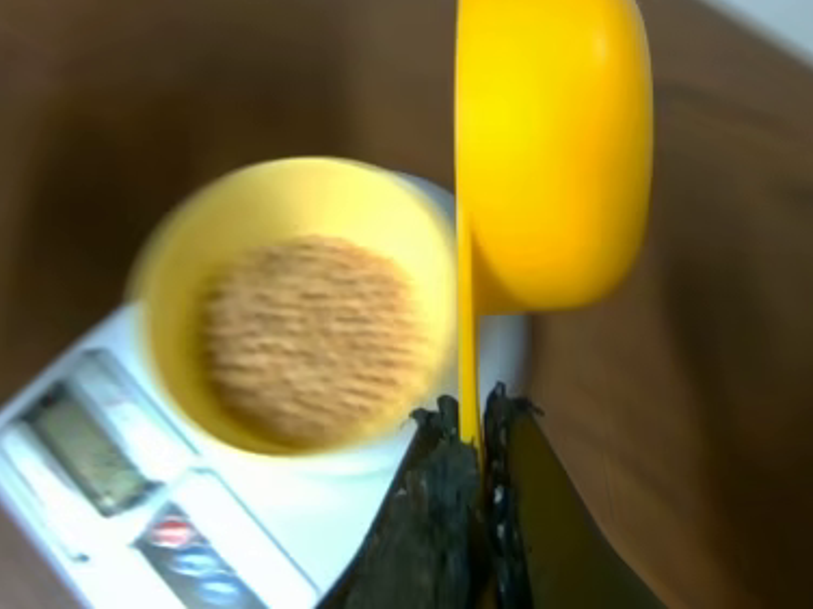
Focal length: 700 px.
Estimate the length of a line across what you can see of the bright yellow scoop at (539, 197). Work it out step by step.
Actual size ≈ 2.9 cm
Edge pixels: (457, 197), (647, 197)
Size in pixels = 647 − 457 = 190 px
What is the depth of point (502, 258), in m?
0.10
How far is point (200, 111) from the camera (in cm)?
39.9
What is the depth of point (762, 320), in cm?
36.3
